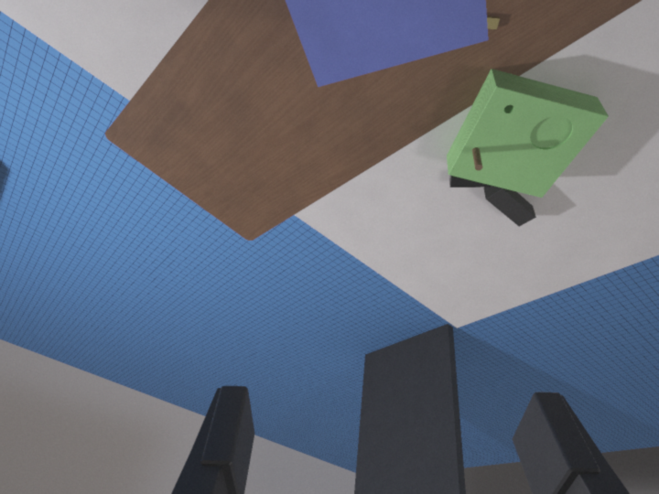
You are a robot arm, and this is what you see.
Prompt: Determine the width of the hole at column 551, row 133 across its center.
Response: 0.043 m

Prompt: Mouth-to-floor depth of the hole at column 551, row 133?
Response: 0.003 m

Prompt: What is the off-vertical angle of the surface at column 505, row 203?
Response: 90°

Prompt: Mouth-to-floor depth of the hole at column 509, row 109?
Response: 0.010 m

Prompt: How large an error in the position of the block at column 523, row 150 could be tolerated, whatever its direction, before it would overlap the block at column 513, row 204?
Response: 0.012 m

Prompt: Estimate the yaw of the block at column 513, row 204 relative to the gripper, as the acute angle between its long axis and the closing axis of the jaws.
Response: 37°

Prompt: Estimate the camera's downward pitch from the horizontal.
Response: 41°

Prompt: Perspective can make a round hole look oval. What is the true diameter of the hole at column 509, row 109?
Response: 0.010 m

